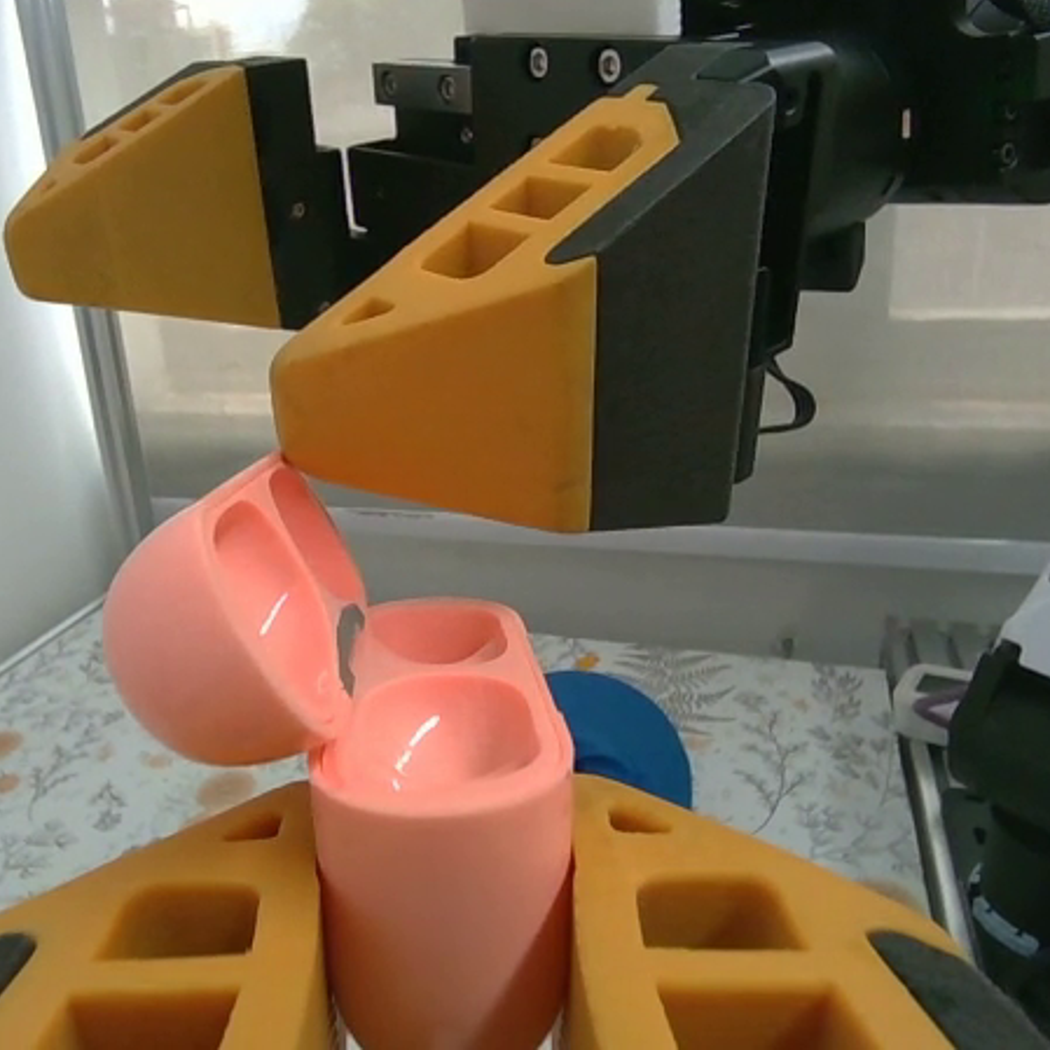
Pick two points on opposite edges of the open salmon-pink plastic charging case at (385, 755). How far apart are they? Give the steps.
Physical size ≈ 5.0 cm
Edge pixels: (208, 496), (560, 1009)
Size in pixels = √((560 − 208)² + (1009 − 496)²) = 622 px
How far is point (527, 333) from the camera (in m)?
0.102
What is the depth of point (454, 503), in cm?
11.3
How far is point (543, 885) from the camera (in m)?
0.069
